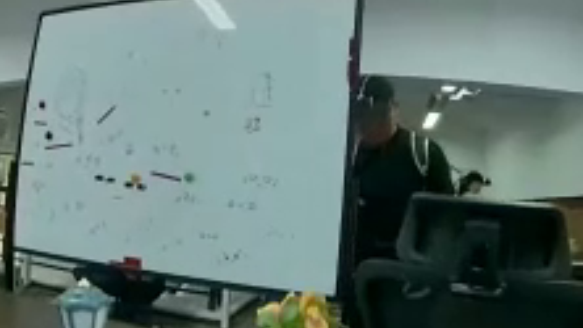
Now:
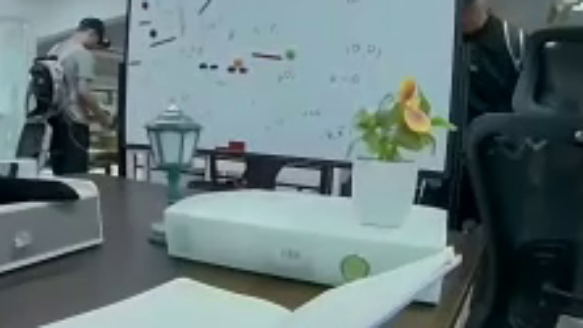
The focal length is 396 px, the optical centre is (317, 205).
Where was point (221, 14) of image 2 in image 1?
[121, 127]
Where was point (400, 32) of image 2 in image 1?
[294, 166]
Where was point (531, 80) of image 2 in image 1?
[413, 230]
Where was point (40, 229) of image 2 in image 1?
out of view
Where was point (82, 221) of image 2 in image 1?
out of view
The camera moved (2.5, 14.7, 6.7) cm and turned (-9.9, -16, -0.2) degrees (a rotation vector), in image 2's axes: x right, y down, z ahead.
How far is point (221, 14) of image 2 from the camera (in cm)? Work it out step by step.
Match in image 1: (121, 127)
Lens distortion: too large to triangulate
Estimated depth ≈ 115.9 cm
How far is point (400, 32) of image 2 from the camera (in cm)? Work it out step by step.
Match in image 1: (294, 166)
Lens distortion: too large to triangulate
Estimated depth ≈ 94.5 cm
